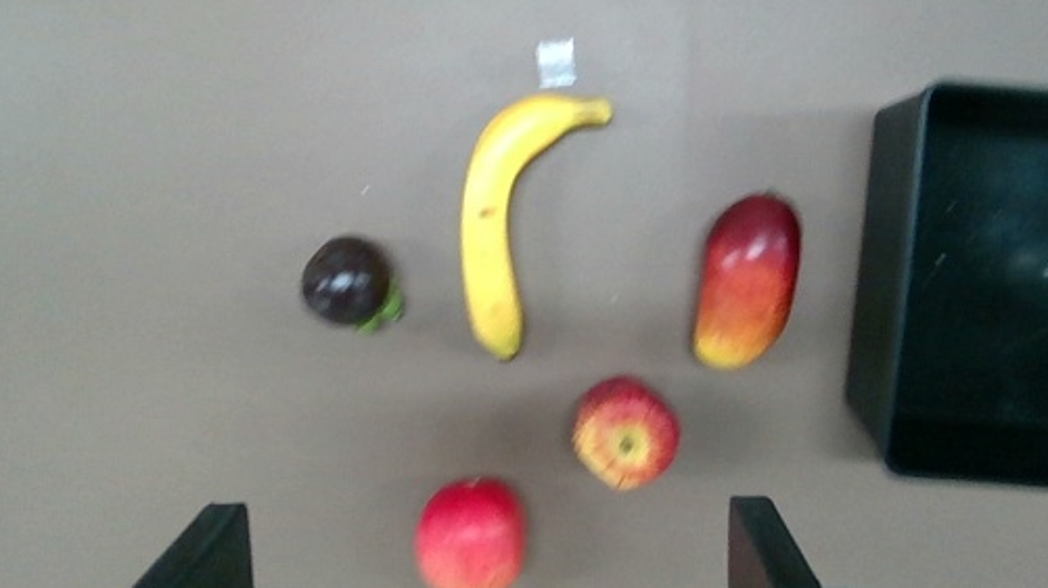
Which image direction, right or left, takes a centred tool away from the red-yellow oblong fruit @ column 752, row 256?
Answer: Left
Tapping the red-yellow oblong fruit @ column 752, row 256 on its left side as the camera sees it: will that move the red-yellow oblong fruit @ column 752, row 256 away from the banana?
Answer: Yes
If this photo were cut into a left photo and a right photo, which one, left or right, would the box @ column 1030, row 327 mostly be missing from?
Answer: Left
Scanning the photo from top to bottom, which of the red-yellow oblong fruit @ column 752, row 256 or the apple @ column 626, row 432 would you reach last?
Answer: The apple
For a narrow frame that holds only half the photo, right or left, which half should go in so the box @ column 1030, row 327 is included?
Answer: Right
